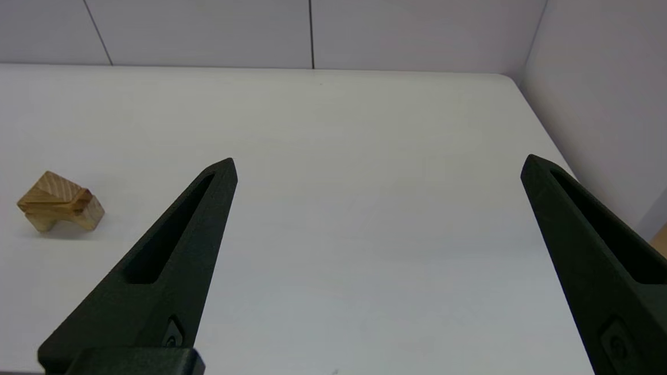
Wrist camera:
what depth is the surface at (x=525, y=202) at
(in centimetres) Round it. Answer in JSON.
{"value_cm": 43}
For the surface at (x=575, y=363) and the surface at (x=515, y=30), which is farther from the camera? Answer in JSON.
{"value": "surface at (x=515, y=30)"}
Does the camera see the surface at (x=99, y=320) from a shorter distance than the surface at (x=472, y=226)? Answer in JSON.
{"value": true}
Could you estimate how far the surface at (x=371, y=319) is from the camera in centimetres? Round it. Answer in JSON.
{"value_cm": 32}
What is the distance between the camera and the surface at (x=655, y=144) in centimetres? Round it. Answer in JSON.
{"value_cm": 36}
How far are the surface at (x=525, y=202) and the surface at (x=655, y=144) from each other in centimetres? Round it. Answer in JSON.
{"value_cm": 14}
